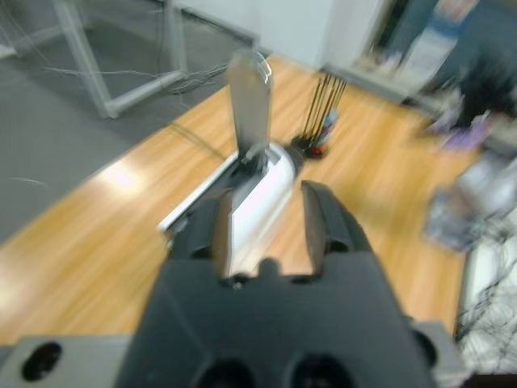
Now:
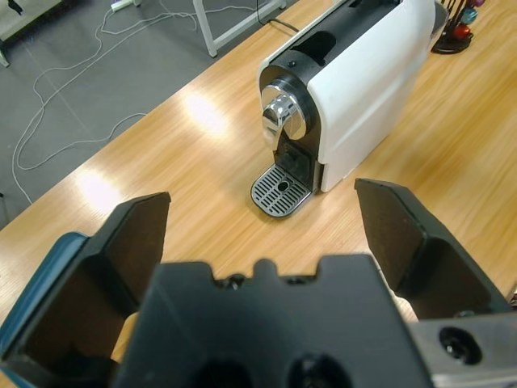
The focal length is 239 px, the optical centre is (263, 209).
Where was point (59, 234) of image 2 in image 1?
out of view
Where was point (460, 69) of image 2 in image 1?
[323, 173]
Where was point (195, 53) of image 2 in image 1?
[89, 113]
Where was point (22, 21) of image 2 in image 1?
out of view
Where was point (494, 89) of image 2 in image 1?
[346, 189]
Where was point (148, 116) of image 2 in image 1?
[30, 222]
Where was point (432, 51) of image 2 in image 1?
[302, 159]
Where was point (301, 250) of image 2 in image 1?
hidden
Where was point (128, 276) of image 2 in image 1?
on the gripper
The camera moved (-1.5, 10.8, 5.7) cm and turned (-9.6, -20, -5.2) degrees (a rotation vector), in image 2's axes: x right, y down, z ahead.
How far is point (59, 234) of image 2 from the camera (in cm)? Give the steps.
Match in image 1: out of view, so can't triangulate
Estimated depth ≈ 44.5 cm
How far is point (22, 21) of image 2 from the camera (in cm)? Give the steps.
Match in image 1: out of view, so can't triangulate
Estimated depth ≈ 235.2 cm
